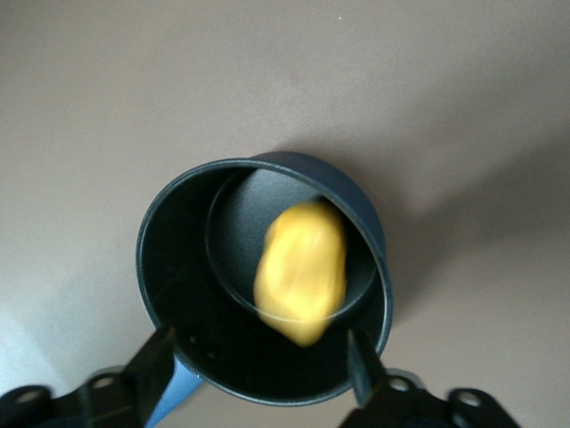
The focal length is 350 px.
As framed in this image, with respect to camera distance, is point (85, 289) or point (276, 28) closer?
point (276, 28)

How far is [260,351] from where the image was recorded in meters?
0.27

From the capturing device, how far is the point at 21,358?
1.478ft

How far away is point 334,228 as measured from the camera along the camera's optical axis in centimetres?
23.3

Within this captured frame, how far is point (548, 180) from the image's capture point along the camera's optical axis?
0.23 metres

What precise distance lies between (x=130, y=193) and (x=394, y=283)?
0.25 metres

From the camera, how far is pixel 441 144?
24.0 centimetres

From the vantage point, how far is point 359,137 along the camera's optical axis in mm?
255

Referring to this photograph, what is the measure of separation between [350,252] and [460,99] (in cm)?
13.1

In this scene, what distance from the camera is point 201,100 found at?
0.28m

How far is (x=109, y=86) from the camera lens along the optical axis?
0.30 meters

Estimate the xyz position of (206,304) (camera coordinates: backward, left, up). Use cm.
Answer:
(-28.0, 6.6, -7.2)

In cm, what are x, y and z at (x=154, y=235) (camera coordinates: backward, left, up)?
(-23.8, 9.2, -1.4)

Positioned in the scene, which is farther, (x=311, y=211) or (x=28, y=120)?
(x=28, y=120)

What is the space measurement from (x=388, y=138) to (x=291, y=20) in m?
0.11

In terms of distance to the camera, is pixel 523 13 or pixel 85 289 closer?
pixel 523 13

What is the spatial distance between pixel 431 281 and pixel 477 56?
16.1 cm

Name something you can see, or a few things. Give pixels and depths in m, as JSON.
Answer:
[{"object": "potato", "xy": [302, 272], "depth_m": 0.231}, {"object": "pot", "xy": [179, 295], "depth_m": 0.263}]
